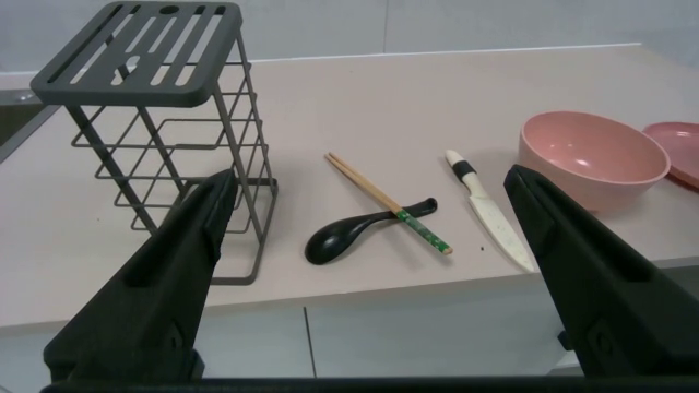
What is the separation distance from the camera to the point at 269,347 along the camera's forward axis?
1.337 ft

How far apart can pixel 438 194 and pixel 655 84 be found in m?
0.60

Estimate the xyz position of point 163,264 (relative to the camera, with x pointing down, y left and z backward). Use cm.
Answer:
(1.6, 4.6, -8.9)

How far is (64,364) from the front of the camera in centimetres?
6.3

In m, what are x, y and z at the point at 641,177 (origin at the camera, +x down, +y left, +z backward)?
(-0.026, -0.325, -0.391)

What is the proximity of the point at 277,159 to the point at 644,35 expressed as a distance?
0.93 metres

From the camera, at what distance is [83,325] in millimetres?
69

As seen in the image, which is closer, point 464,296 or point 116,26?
point 116,26

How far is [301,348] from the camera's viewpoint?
1.371 ft

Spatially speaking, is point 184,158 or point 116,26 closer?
point 116,26

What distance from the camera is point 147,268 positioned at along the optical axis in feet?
0.28

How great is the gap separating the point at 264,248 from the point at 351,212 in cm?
10.5

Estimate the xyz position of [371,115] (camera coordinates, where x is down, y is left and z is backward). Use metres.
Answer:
(-0.140, -0.039, -0.585)

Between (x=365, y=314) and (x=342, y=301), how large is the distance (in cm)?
5.3

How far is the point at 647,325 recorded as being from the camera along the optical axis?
0.224 feet

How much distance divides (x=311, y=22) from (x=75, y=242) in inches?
22.50

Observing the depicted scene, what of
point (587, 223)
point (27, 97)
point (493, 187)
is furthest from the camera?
point (27, 97)

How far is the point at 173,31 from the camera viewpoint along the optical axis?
0.874 ft

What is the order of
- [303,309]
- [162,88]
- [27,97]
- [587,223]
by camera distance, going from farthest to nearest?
[27,97]
[303,309]
[162,88]
[587,223]

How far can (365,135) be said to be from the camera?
0.54m

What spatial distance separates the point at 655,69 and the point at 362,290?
33.16 inches

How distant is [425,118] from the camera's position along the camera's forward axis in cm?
57.8
